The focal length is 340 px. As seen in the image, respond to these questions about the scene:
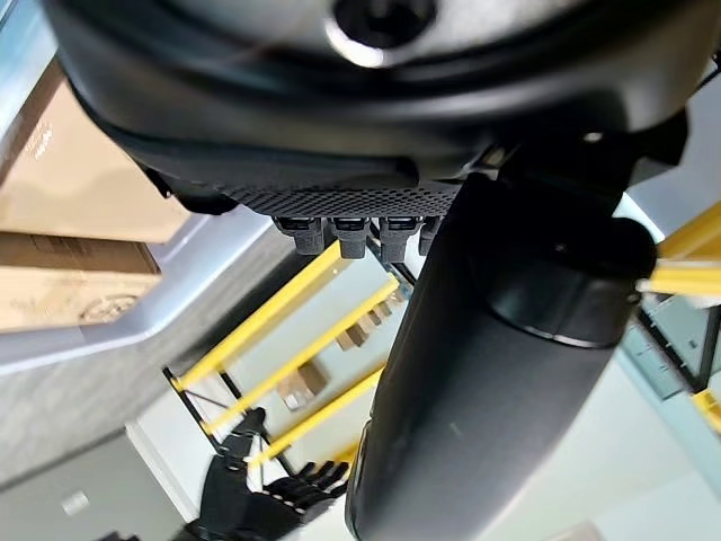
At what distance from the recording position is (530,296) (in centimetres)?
4.8

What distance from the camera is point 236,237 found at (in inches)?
24.09

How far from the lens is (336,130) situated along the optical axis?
0.048 metres

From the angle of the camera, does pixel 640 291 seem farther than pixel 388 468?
No

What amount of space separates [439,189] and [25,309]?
2.043 ft

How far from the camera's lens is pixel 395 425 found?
0.067m

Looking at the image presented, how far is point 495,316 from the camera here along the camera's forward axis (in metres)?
0.050

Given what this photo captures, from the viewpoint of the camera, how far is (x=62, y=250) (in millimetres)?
465

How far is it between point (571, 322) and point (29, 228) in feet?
1.857

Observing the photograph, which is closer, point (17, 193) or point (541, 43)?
point (541, 43)

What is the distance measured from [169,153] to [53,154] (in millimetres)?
432

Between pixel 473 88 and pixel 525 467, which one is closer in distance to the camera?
pixel 473 88

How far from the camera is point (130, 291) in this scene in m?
0.568

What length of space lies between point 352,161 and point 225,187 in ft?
0.103

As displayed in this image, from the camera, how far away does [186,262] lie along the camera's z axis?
2.066 ft

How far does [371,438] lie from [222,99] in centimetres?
6.9

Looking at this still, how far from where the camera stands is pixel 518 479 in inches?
2.56

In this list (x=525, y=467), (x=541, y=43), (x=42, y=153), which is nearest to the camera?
(x=541, y=43)

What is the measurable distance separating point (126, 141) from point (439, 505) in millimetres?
89

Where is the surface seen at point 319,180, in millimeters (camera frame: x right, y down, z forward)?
(-10, -18, 61)

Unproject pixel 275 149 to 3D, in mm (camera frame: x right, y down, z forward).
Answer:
(-16, -21, 53)

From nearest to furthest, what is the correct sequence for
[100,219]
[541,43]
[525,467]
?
[541,43]
[525,467]
[100,219]

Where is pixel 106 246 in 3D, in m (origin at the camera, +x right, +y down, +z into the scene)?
(-0.417, -0.060, 0.531)
